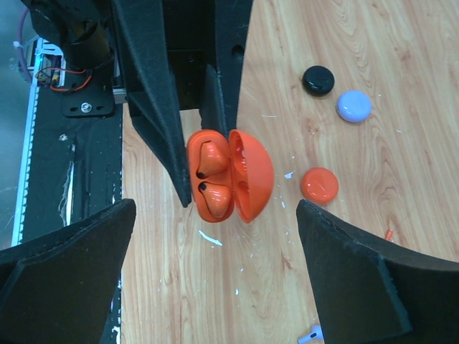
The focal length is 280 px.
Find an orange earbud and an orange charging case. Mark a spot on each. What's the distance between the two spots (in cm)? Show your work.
Orange earbud: at (217, 195), depth ≈ 13.9 cm
Orange charging case: at (247, 177), depth ≈ 12.9 cm
Offset across the image ≈ 1.7 cm
Depth offset = 13.9 - 12.9 = 1.0 cm
Straight-line distance = √(offset across the image² + depth offset²) = √(1.7² + 1.0²) = 2.0 cm
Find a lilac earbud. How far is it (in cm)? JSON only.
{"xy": [314, 332], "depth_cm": 31.9}
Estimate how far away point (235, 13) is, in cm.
14.2
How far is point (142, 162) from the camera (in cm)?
37.9
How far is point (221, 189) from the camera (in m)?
0.141
